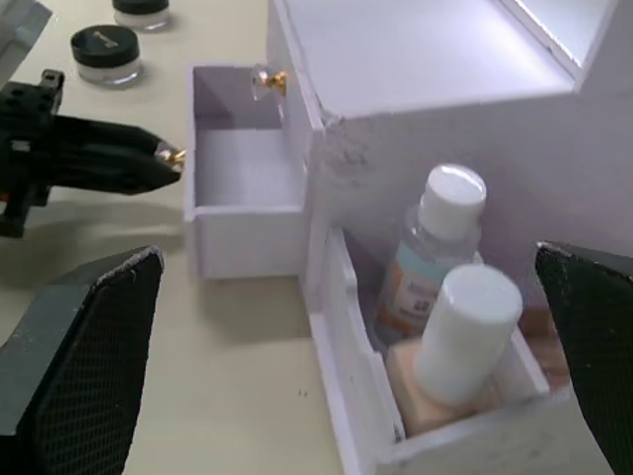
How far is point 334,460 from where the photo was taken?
0.245 m

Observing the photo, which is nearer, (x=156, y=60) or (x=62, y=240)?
(x=62, y=240)

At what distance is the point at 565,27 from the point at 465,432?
21.3 centimetres

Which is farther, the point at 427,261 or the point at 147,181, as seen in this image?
the point at 147,181

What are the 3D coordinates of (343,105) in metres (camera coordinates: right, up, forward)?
(0.011, 0.054, 0.223)

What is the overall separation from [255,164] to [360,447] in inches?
7.43

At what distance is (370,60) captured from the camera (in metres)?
0.252

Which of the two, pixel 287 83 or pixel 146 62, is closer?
pixel 287 83

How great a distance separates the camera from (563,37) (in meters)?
0.267

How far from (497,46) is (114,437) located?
262 mm

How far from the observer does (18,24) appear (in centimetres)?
22.9

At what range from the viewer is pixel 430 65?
255 mm

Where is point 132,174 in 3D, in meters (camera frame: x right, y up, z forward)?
(-0.100, 0.034, 0.294)

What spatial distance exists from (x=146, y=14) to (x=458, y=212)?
40.6 centimetres

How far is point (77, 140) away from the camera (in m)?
0.282

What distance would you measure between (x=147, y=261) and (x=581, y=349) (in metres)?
0.073

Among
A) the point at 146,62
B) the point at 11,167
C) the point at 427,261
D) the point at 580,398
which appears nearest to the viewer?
the point at 580,398

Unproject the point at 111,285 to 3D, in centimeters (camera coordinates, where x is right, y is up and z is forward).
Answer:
(-2.9, -0.7, 7.6)

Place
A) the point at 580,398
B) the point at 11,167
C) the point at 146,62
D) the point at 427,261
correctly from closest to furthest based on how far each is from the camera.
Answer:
1. the point at 580,398
2. the point at 427,261
3. the point at 11,167
4. the point at 146,62

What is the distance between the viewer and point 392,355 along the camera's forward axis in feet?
0.665

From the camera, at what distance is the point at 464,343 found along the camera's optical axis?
0.542 feet

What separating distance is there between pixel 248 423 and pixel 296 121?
0.141 m

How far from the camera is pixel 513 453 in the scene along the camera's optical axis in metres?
0.197
